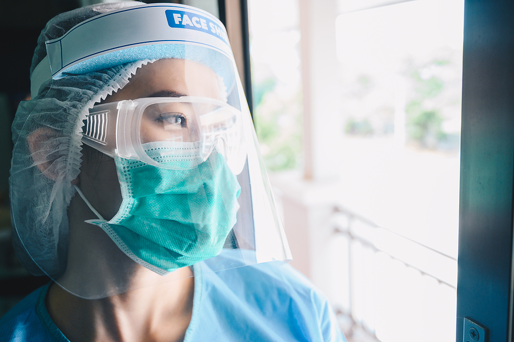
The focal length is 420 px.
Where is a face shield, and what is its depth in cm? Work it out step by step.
Location: (149, 154)
Endpoints: (135, 5), (144, 286)
Size in the image = sqrt((144 - 135)**2 + (286 - 5)**2) = 281 px
True size ~ 24.5 cm
Depth = focal length * true size / size in the image = 420 * 24.5 / 281 = 36.6 cm
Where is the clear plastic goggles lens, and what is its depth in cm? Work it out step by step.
Location: (167, 131)
Endpoints: (84, 127), (241, 134)
Size in the image = sqrt((241 - 84)**2 + (134 - 127)**2) = 157 px
True size ~ 13.3 cm
Depth = focal length * true size / size in the image = 420 * 13.3 / 157 = 35.6 cm
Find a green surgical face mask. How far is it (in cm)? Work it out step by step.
Location: (173, 212)
Endpoints: (88, 222), (240, 191)
Size in the image = sqrt((240 - 88)**2 + (222 - 191)**2) = 155 px
True size ~ 13.4 cm
Depth = focal length * true size / size in the image = 420 * 13.4 / 155 = 36.3 cm
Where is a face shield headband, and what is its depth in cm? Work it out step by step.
Location: (137, 43)
Endpoints: (36, 67), (226, 32)
Size in the image = sqrt((226 - 36)**2 + (67 - 32)**2) = 193 px
True size ~ 16.3 cm
Depth = focal length * true size / size in the image = 420 * 16.3 / 193 = 35.5 cm
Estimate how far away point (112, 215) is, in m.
0.366
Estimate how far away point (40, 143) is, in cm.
36.6
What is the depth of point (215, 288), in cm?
44.7
